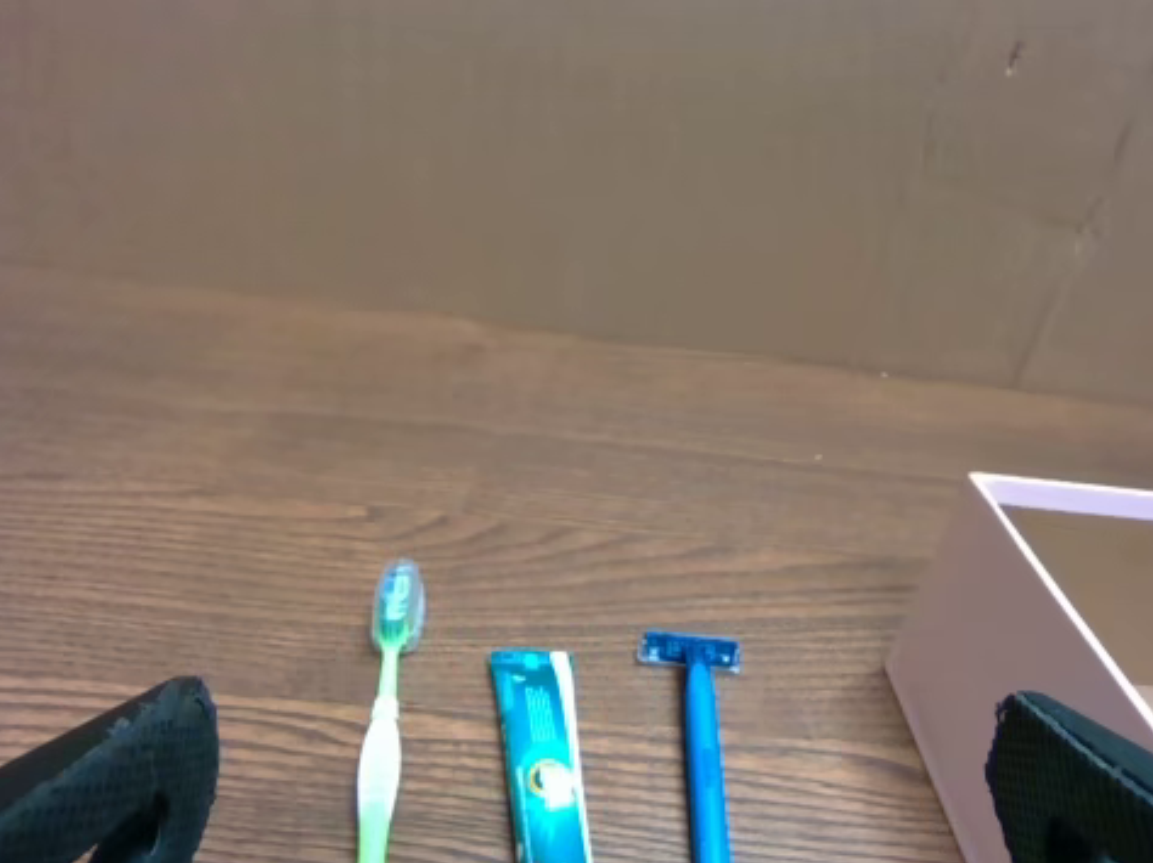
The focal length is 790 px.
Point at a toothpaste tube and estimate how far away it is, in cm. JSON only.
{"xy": [536, 681], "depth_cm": 30.1}
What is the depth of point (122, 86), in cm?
51.5
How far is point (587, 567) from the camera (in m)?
0.38
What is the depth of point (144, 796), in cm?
8.0
